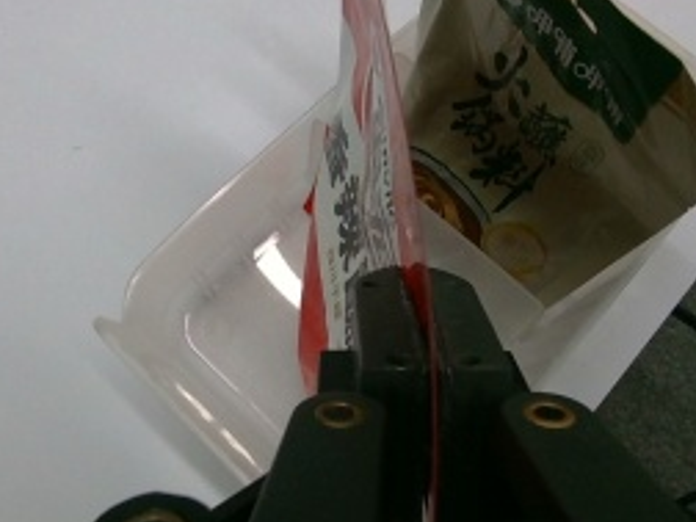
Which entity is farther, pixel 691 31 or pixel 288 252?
pixel 691 31

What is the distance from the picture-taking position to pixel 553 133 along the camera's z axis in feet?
0.69

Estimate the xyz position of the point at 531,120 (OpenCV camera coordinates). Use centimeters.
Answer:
(6.5, -5.0, 21.3)

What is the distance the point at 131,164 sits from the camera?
0.32 m

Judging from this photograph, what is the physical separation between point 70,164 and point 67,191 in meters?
0.02

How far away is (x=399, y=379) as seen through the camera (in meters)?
0.08

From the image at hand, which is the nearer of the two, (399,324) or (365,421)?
(365,421)

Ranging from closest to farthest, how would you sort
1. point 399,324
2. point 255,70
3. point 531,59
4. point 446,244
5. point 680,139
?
point 399,324
point 680,139
point 531,59
point 446,244
point 255,70

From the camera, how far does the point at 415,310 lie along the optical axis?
9.4 cm

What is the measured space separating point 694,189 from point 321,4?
10.00 inches

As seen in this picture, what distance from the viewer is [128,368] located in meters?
0.28

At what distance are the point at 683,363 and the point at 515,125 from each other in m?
0.91

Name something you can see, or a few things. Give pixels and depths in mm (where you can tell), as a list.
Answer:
- clear plastic tray (211, 313)
- brown pouch (545, 125): 210 mm
- red seasoning packet (357, 183)

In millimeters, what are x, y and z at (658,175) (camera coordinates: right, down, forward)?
(92, -25, 176)

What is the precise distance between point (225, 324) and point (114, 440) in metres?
0.07

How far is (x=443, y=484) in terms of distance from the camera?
0.08 meters

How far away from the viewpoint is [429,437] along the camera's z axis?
0.259 feet

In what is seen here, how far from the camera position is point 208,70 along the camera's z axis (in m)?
0.34
